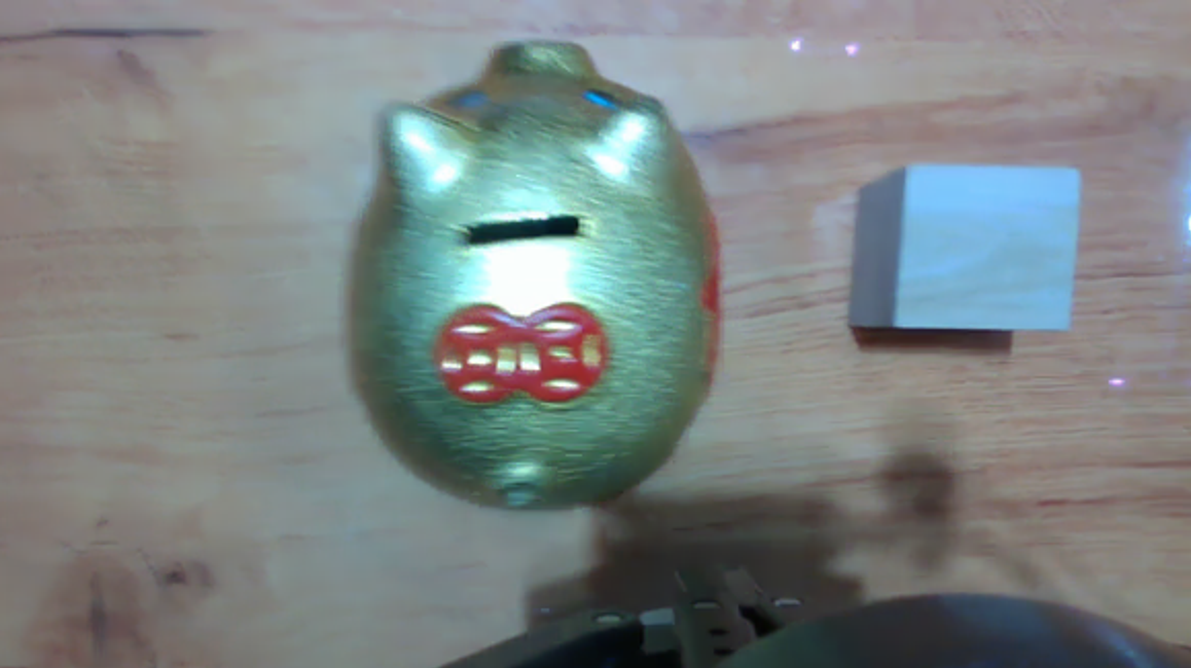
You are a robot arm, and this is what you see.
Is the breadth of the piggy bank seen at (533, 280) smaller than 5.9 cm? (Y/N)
N.
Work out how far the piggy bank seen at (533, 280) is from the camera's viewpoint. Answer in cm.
27.0 cm.
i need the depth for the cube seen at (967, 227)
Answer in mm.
327 mm.
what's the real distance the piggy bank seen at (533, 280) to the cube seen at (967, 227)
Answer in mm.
163 mm.
